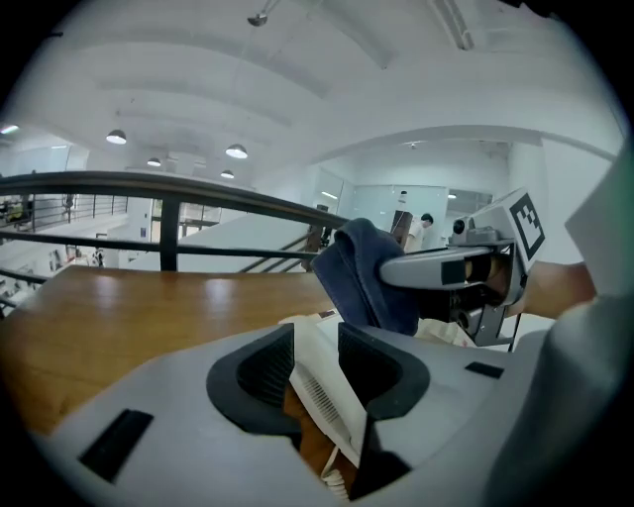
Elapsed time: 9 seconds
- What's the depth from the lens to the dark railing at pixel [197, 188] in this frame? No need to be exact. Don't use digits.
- thirty-nine centimetres
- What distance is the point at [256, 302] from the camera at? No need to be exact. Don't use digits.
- thirty-six centimetres
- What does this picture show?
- A wide-angle view from a gripper shows a white corded handset between its dark jaws, another gripper holding a cloth, and a wooden table beside a railing in a bright white indoor space.
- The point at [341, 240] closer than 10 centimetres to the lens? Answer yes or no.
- no
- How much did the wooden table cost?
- Can't tell from the photo.
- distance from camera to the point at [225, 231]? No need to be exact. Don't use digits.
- one hundred seventy-six centimetres
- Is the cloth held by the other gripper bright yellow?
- No, it's dark blue.
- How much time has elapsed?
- 9 seconds have elapsed.
